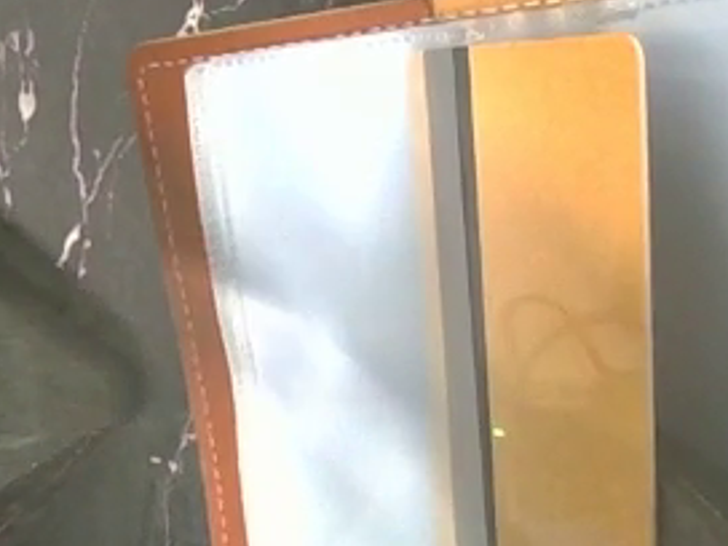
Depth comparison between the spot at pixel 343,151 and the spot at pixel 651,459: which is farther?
The spot at pixel 343,151
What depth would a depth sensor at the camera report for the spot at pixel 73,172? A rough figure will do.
Approx. 9 inches
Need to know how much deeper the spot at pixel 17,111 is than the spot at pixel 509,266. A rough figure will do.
Approx. 4 inches
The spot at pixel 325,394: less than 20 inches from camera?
Yes
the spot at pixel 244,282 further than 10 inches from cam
No
